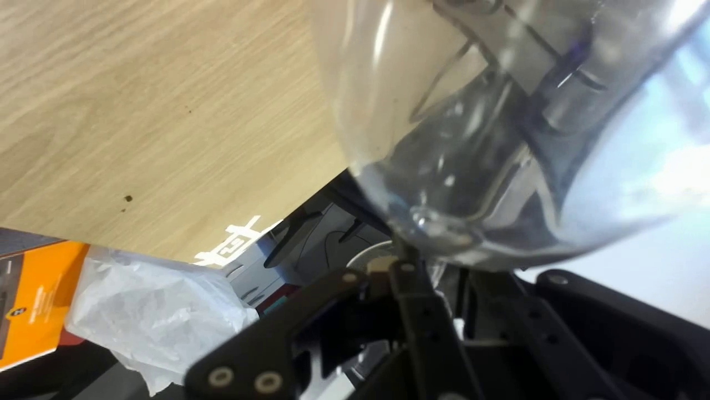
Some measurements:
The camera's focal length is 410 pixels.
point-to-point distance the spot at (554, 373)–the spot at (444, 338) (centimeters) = 2
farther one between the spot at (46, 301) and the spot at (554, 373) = spot at (46, 301)
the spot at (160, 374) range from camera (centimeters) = 61
